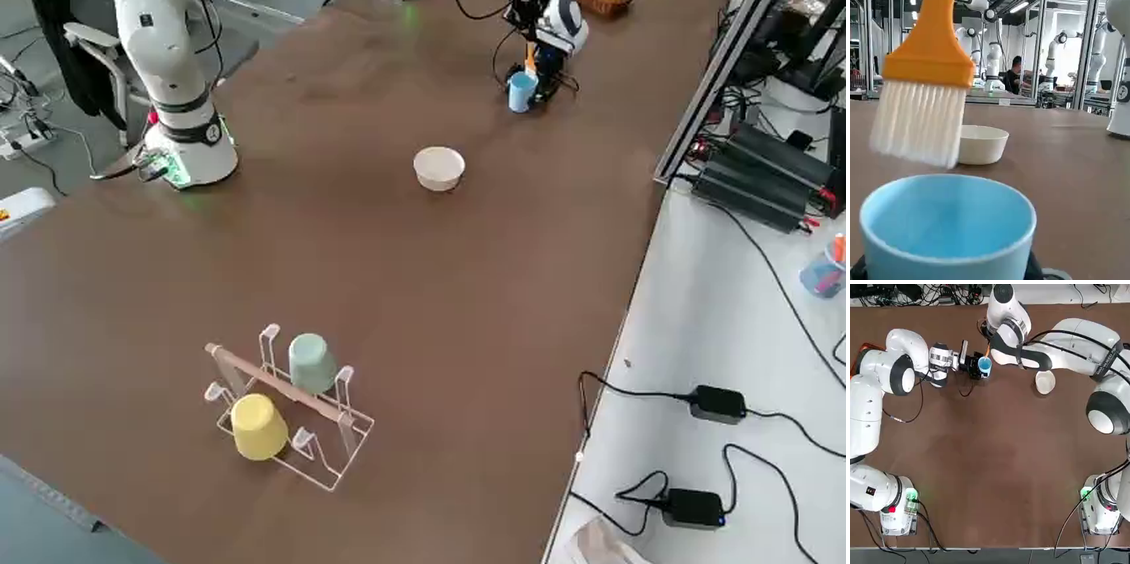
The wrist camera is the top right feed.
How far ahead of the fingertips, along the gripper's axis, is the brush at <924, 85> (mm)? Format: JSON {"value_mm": 10}
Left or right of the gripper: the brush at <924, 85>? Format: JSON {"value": "left"}
